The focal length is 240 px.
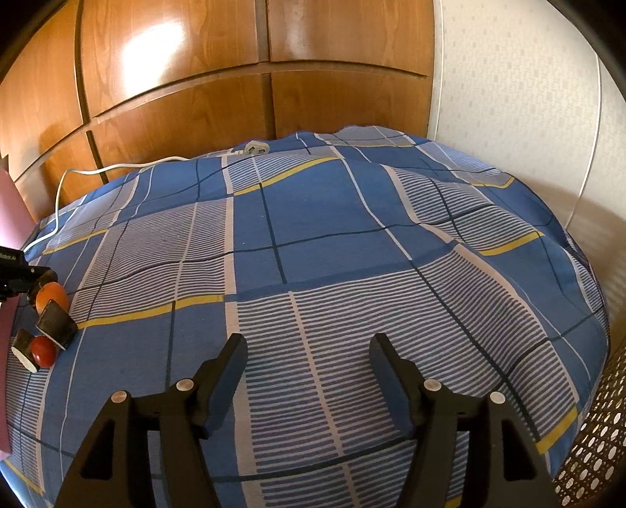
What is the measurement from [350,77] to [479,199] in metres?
0.378

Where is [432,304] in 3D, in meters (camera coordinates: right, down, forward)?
(0.081, 0.020, 0.140)

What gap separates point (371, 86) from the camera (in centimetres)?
38.4

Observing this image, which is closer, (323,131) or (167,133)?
(167,133)

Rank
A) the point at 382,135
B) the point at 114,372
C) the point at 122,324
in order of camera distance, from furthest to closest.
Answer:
the point at 382,135
the point at 122,324
the point at 114,372

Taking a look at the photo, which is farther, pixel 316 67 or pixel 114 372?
pixel 316 67

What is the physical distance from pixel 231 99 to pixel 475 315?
48.9 centimetres

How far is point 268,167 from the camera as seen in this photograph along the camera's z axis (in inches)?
10.19

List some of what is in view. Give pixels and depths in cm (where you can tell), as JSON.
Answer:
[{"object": "plug", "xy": [256, 147], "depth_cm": 32.0}, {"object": "bedspread", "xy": [333, 242], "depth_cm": 18.8}, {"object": "red tomato", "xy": [42, 350]}, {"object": "white wall", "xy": [520, 97]}, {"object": "woven basket", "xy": [594, 441]}]

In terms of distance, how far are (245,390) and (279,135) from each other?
18.53 inches

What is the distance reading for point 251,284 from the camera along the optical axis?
0.518 feet

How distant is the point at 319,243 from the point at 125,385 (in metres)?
0.172

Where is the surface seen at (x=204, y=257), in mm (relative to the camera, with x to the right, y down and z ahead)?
(-83, -13, 180)

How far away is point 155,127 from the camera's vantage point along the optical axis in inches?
13.17

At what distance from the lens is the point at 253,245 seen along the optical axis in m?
0.189

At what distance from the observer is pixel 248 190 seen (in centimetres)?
25.8

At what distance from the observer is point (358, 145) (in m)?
0.375

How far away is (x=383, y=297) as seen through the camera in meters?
0.146
